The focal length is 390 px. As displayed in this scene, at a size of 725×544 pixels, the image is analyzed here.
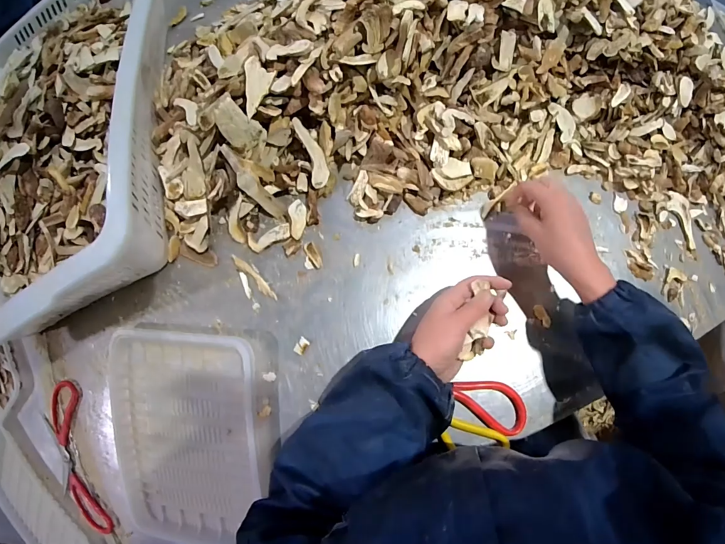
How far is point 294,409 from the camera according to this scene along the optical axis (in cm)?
42.3

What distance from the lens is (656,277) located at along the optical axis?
0.445 metres

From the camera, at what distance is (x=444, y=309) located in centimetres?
37.7

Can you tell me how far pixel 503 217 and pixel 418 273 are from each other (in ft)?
0.427

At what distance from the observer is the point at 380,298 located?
438mm

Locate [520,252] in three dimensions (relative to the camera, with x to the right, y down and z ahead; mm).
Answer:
(194, -26, 449)

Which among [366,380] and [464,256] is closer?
[366,380]

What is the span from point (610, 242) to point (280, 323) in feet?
1.462

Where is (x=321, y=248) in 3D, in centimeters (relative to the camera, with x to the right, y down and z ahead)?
(-4.8, -2.7, 45.0)

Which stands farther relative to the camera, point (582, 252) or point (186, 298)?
point (186, 298)

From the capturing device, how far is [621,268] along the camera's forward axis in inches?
17.51

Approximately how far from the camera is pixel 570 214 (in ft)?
1.137

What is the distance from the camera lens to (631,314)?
0.297 meters

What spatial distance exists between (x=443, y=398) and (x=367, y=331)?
119 mm

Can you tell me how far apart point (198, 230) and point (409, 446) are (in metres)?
0.341

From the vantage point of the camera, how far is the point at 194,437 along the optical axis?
0.413 metres

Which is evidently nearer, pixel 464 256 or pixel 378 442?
pixel 378 442

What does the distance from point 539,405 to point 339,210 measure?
34.0 centimetres

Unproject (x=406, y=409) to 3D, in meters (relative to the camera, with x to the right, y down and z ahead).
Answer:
(0.038, 0.131, 0.352)

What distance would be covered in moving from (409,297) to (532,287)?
0.152 m

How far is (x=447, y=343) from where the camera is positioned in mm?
362
